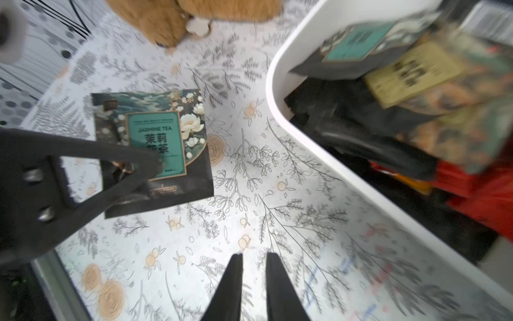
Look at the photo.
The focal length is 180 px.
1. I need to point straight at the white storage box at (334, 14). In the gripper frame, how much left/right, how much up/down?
2.8 inches right, then 5.0 inches up
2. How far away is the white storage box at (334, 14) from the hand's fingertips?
~8.0 inches
